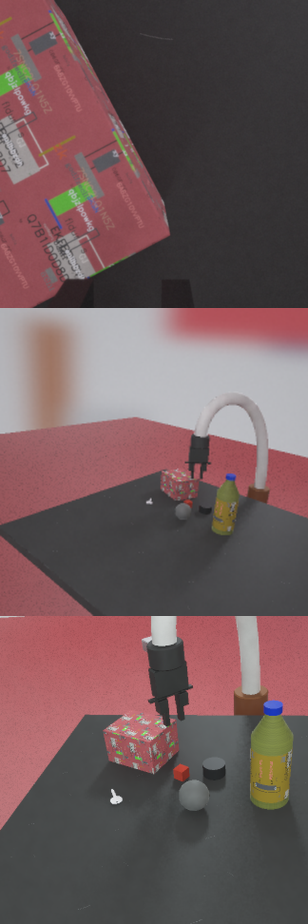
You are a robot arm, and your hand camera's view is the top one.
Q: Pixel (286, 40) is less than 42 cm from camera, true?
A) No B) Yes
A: B)
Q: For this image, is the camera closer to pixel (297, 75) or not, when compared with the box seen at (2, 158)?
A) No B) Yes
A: A)
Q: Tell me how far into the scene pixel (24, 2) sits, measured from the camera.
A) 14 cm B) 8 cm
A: A)
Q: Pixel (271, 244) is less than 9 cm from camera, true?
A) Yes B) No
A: B)
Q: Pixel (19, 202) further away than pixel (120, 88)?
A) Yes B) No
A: B)
